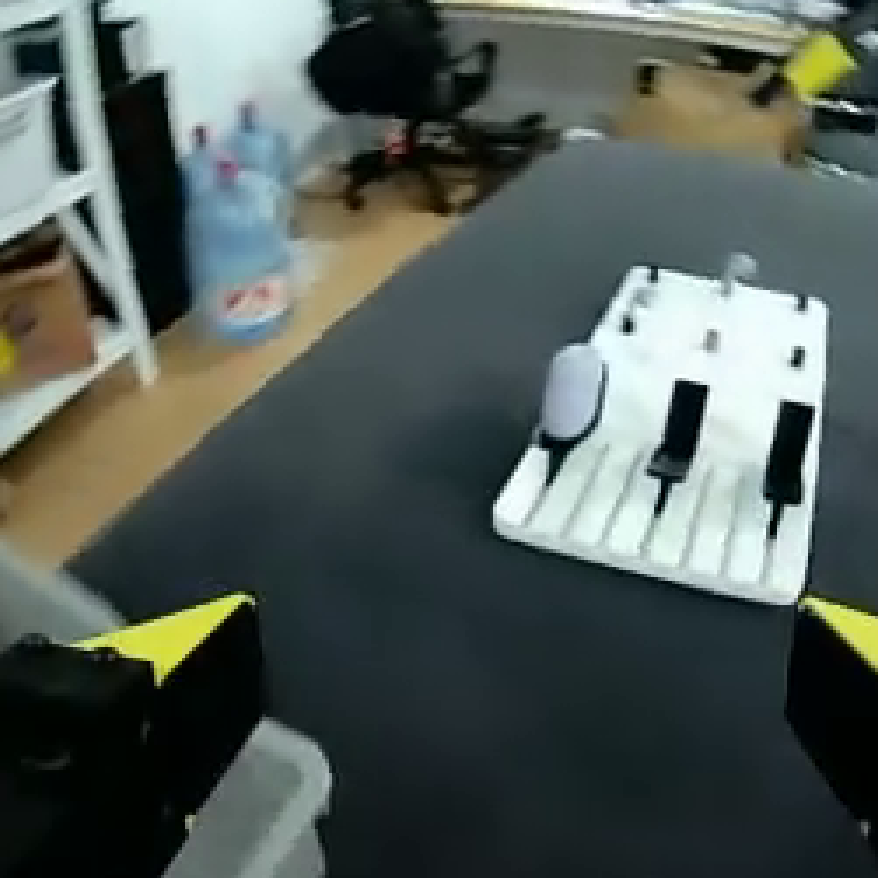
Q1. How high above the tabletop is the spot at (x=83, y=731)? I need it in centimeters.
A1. 20.7 cm

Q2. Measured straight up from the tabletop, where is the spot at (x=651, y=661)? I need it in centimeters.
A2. 0.0 cm

